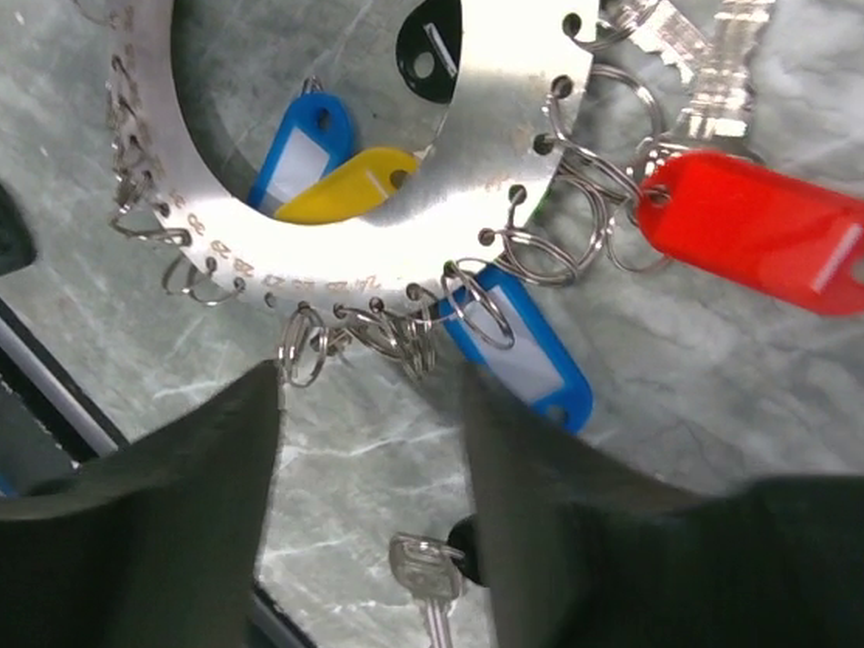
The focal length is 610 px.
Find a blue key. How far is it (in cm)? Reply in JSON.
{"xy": [314, 140], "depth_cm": 15.7}
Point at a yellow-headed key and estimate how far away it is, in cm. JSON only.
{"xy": [373, 174], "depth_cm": 14.9}
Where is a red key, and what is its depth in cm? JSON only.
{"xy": [790, 239], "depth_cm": 11.2}
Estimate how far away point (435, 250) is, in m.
0.145
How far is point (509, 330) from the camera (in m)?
0.148
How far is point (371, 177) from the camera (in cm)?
14.9
